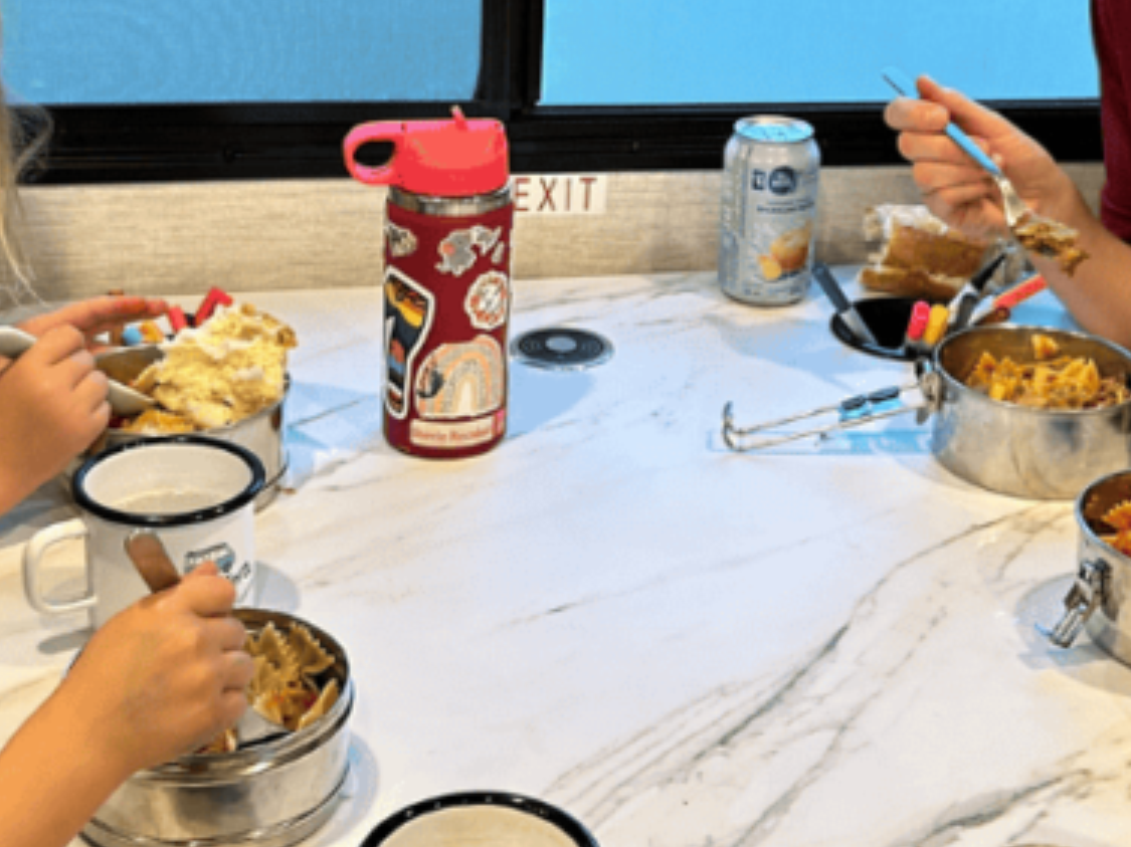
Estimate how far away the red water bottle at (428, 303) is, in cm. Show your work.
Opposite edges: (422, 121), (468, 454)
Physical size ≈ 24.0 cm
Size in pixels = √((468 − 422)² + (454 − 121)²) = 336 px
Focal length ≈ 2020 px
Depth = focal length × physical size / size in pixels = 2020 × 24.0 / 336 = 144.3 cm
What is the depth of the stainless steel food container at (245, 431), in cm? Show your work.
Opposite edges: (102, 365), (287, 418)
Physical size ≈ 13.4 cm
Size in pixels = √((287 − 102)² + (418 − 365)²) = 192 px
Depth = focal length × physical size / size in pixels = 2020 × 13.4 / 192 = 141.0 cm
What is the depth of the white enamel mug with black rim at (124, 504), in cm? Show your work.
Opposite edges: (25, 548), (253, 547)
Physical size ≈ 13.3 cm
Size in pixels = √((253 − 25)² + (548 − 547)²) = 228 px
Depth = focal length × physical size / size in pixels = 2020 × 13.3 / 228 = 117.8 cm
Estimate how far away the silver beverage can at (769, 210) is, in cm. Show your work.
Opposite edges: (776, 116), (759, 305)
Physical size ≈ 17.0 cm
Size in pixels = √((776 − 759)² + (305 − 116)²) = 190 px
Depth = focal length × physical size / size in pixels = 2020 × 17.0 / 190 = 180.7 cm
